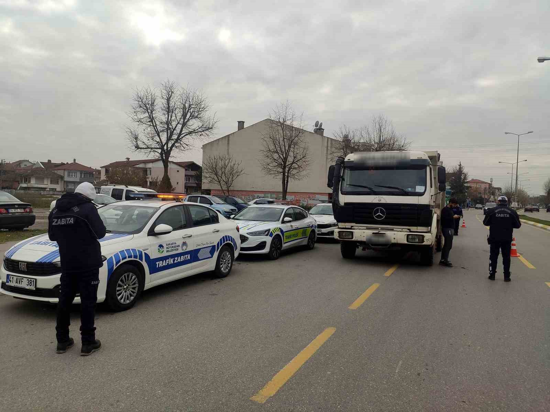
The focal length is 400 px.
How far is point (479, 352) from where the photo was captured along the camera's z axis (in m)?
4.34

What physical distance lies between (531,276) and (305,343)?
278 inches

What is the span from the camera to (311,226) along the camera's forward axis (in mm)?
12805

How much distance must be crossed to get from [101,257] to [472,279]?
740 cm

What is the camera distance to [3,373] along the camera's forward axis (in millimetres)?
3615

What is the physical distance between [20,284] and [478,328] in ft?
19.3

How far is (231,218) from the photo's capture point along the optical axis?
11734mm

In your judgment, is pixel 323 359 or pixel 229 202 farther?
pixel 229 202

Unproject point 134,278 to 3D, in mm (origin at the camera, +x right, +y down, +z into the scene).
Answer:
(-2023, 1045, 5730)

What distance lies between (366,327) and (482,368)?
1461 millimetres

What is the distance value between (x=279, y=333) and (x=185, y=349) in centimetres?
115

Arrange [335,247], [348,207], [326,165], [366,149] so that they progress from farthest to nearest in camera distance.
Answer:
[326,165] → [366,149] → [335,247] → [348,207]

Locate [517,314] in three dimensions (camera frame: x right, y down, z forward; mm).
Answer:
(3575, 1604, 5848)

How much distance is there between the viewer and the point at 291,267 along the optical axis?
9.48m

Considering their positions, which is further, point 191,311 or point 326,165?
point 326,165

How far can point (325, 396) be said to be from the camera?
3.29m

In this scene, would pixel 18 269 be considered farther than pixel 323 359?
Yes

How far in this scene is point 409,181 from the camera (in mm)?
9305

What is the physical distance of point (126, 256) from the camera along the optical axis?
5516 millimetres

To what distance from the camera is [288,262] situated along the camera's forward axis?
1035cm

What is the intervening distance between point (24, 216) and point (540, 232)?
26.9m

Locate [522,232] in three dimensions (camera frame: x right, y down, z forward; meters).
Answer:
(14.89, 1.60, 23.88)

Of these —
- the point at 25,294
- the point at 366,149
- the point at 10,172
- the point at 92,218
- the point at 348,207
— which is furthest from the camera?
the point at 10,172
